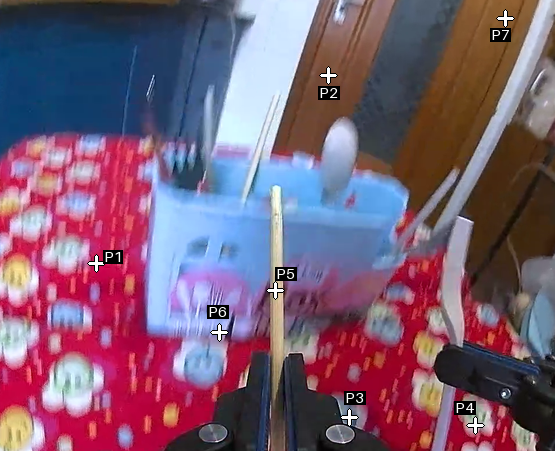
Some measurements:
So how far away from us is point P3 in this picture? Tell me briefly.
Looks like 21 cm.

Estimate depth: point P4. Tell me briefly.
22 cm.

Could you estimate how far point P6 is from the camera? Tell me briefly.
24 cm.

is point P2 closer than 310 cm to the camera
yes

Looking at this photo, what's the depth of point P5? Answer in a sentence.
I'd say 13 cm.

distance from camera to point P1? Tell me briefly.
About 27 cm.

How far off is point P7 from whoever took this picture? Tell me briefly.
112 cm.

